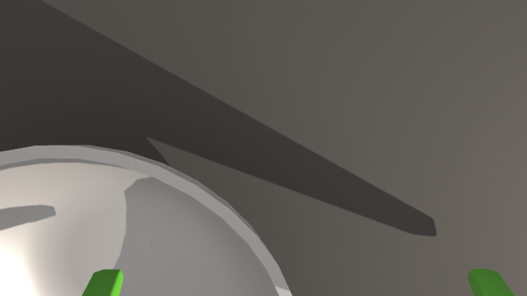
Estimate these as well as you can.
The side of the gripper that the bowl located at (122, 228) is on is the left.
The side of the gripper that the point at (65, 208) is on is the left.
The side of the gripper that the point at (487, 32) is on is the right.
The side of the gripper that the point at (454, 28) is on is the right.
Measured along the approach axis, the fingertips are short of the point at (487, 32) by 3 centimeters.
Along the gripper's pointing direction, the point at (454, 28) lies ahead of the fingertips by 3 centimeters.
